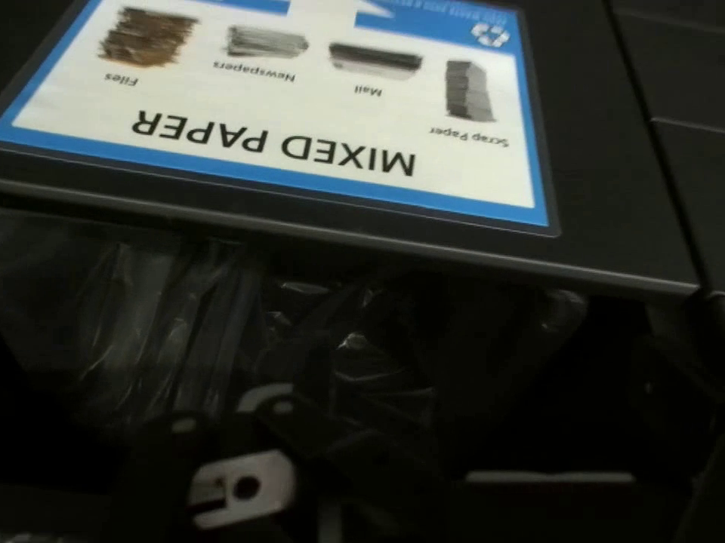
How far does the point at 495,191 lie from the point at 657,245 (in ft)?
0.296

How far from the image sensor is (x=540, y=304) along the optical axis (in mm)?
339

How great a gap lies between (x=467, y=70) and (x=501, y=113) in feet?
0.147

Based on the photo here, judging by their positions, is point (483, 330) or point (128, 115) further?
point (483, 330)

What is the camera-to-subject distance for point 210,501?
10.8cm

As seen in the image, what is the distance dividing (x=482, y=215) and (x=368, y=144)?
74 millimetres

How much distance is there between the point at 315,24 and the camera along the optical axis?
0.371 meters

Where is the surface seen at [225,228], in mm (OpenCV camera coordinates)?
(-66, -20, 268)

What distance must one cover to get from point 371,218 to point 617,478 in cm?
19.4

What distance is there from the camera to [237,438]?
0.113m

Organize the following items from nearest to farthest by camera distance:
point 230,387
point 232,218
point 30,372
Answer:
point 232,218
point 30,372
point 230,387

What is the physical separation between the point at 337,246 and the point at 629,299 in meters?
0.164

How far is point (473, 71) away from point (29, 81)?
25.9 centimetres

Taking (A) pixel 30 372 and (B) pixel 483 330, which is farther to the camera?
(A) pixel 30 372

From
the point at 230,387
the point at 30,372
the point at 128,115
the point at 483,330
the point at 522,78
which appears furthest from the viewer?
the point at 230,387

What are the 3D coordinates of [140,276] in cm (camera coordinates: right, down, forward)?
(-21.9, 0.5, 55.4)

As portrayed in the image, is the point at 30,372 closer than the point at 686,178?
No

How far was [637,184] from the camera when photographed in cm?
31.8

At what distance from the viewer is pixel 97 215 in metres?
0.270

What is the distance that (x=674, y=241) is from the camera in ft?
0.964

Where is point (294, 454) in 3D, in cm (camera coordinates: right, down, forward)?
(-1.3, 3.4, 10.3)

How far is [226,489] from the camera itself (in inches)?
4.37

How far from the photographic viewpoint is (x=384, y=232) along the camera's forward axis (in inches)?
10.65
